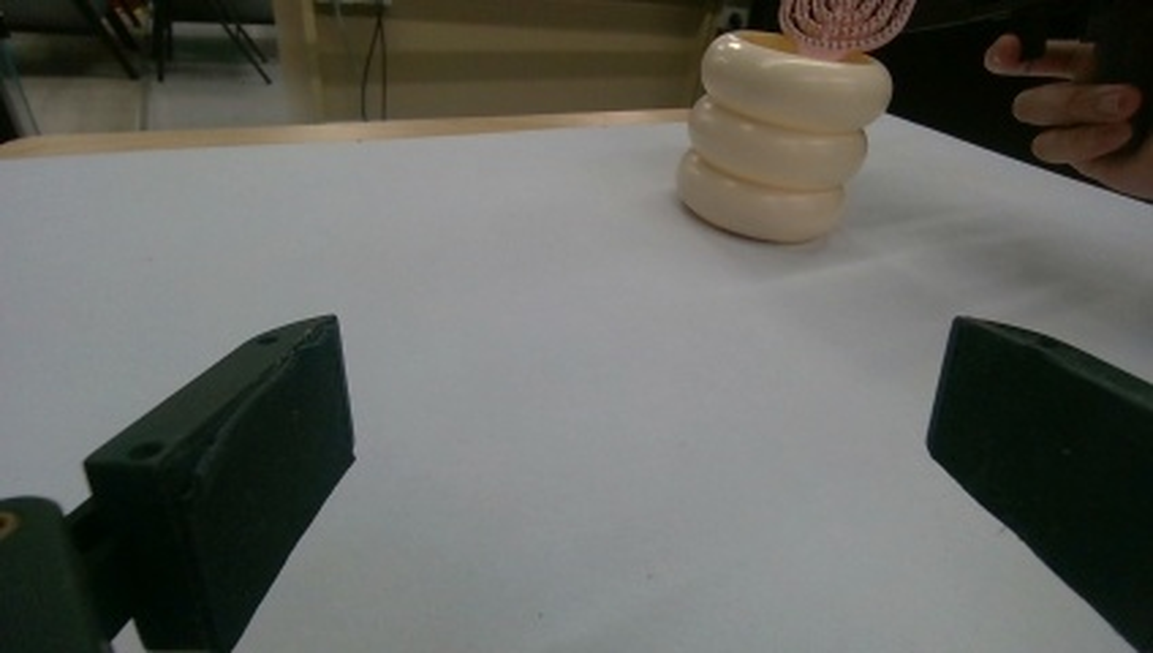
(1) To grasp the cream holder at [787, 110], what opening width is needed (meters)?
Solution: 0.097
